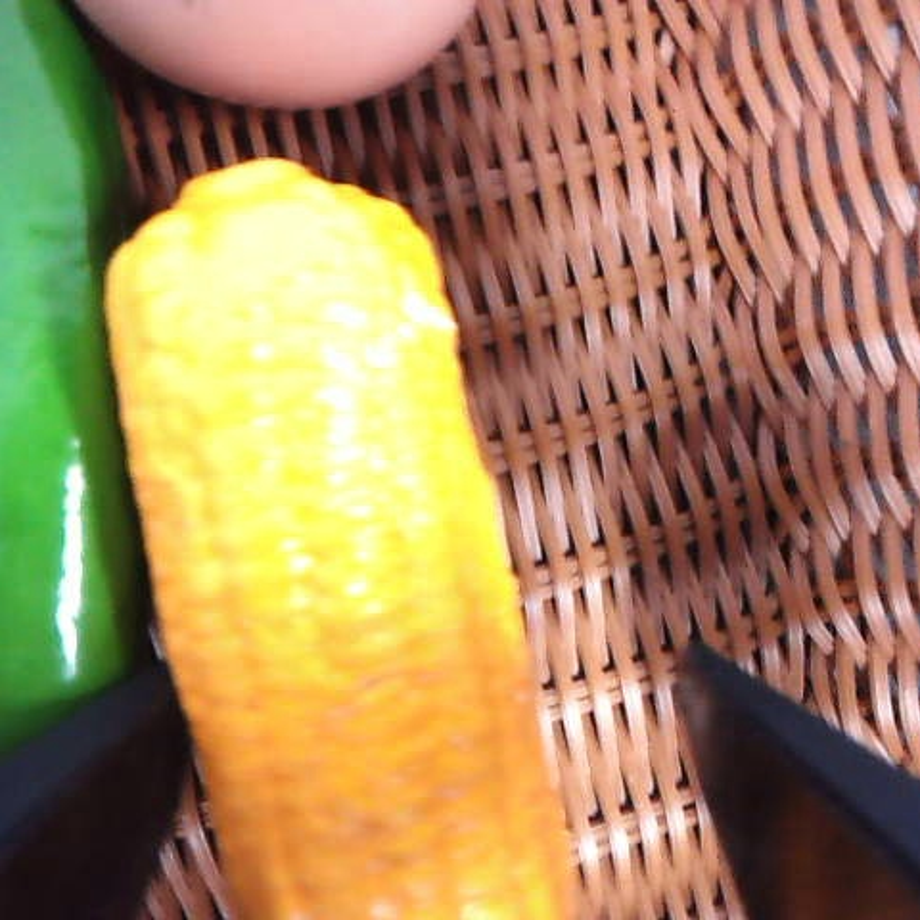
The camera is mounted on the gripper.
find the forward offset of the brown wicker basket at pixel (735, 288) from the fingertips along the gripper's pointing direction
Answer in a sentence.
The approach-axis offset between the TCP and the brown wicker basket at pixel (735, 288) is 46mm.
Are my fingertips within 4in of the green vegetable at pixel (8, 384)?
Yes.
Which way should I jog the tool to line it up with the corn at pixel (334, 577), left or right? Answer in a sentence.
For alignment with the corn at pixel (334, 577), the direction of travel is left.
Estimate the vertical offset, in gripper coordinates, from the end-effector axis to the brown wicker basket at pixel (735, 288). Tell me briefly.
Move the gripper 46mm up.
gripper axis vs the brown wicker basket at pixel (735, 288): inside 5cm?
No.
